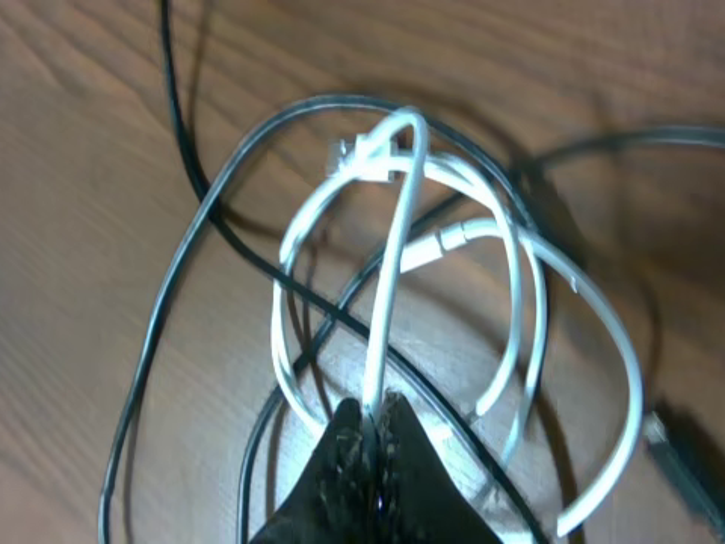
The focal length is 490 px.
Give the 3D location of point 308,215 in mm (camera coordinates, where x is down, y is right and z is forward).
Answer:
(-21, -20, 181)

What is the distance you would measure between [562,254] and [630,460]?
0.062 meters

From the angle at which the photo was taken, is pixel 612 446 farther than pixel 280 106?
No

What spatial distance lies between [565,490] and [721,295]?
0.233 feet

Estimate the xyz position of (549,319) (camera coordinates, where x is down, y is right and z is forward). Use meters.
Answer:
(0.014, 0.057, 0.150)

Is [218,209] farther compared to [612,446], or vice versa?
[218,209]

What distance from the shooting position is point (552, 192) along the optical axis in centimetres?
15.0

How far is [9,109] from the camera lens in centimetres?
25.8

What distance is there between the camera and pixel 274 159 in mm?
190

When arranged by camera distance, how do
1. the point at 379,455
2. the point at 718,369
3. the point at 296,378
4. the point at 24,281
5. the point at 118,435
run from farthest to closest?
the point at 24,281 > the point at 118,435 > the point at 296,378 > the point at 718,369 > the point at 379,455

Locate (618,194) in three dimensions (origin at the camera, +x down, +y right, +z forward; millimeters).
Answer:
(-23, 75, 143)

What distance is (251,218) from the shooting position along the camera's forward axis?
0.636 feet

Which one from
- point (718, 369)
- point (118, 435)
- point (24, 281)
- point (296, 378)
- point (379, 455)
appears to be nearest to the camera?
point (379, 455)

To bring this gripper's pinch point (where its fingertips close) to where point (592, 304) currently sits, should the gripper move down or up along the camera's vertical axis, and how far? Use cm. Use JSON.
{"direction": "up", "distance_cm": 2.5}

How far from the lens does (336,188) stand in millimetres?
177

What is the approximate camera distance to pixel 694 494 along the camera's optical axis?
0.131m

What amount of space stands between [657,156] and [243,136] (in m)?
0.145

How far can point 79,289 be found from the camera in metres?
0.233

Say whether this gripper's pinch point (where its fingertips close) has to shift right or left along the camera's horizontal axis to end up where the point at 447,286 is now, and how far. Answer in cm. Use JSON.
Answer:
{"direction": "right", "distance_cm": 2.9}

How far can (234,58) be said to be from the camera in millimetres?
199

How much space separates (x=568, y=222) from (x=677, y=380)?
0.174ft

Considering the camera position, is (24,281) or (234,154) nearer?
(234,154)

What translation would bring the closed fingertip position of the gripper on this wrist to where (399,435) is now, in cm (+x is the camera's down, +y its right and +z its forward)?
(-0.9, 0.7, -1.8)

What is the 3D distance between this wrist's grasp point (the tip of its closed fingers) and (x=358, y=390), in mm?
80

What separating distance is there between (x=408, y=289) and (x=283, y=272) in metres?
0.049

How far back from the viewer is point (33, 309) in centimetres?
24.7
